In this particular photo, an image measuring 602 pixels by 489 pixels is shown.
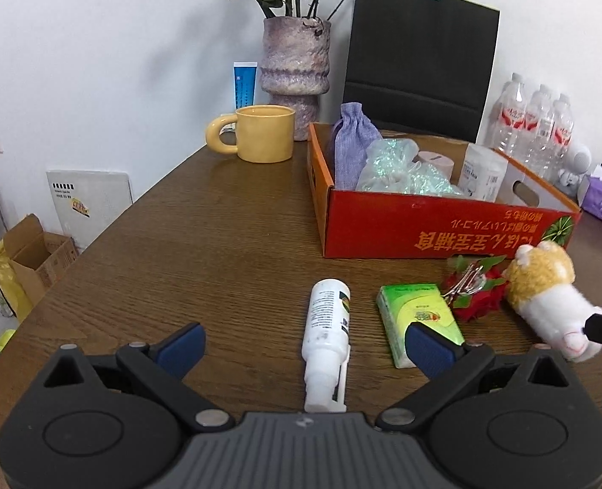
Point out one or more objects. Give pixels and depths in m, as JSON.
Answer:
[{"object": "white spray bottle", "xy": [326, 336], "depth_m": 0.183}, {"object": "green tissue pack", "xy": [409, 304], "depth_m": 0.218}, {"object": "yellow mug", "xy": [262, 132], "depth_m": 0.451}, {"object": "plush sheep", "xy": [551, 298], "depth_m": 0.194}, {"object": "black paper bag", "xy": [419, 60], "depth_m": 0.445}, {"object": "red cardboard box", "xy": [436, 225], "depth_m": 0.272}]

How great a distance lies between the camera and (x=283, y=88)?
515 millimetres

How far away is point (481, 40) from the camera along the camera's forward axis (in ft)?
1.28

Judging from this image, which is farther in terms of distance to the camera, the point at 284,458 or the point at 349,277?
the point at 349,277

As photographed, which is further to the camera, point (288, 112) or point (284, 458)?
point (288, 112)

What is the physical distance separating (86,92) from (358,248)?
896mm

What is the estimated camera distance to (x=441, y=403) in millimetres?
62

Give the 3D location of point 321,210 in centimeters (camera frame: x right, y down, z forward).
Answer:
(1.9, -3.2, 29.7)

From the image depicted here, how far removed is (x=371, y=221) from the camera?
267 mm

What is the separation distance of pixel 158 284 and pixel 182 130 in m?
0.60

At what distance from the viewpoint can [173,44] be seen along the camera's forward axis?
0.60m

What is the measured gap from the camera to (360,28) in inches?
17.25

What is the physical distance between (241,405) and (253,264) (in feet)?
0.44

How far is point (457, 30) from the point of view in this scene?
396 mm

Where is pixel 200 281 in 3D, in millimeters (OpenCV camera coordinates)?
(-84, 31, 256)

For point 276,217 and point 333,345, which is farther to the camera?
point 276,217

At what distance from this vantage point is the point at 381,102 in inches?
19.75

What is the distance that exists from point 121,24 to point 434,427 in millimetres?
930
